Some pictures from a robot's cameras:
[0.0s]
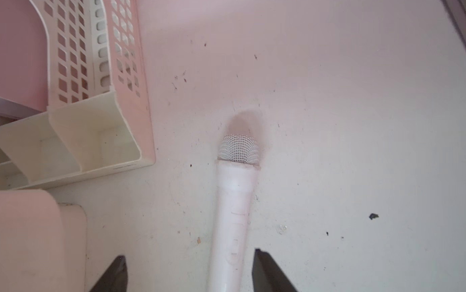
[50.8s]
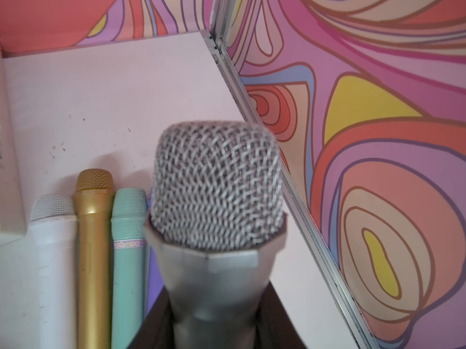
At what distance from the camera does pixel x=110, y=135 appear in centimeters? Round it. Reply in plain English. It's 29 cm away.
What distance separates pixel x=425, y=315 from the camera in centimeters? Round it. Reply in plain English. Around 28 cm.
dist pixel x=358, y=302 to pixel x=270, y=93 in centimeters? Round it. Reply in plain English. Around 39 cm, point to point.
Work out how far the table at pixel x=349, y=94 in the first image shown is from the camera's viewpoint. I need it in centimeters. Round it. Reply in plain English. It's 28 cm away.
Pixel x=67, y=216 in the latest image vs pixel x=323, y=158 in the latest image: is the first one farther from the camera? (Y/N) N
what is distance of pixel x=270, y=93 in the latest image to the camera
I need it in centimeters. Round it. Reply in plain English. I'd estimate 41 cm.
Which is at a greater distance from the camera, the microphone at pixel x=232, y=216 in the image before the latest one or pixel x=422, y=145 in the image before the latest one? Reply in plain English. It would be pixel x=422, y=145 in the image before the latest one.
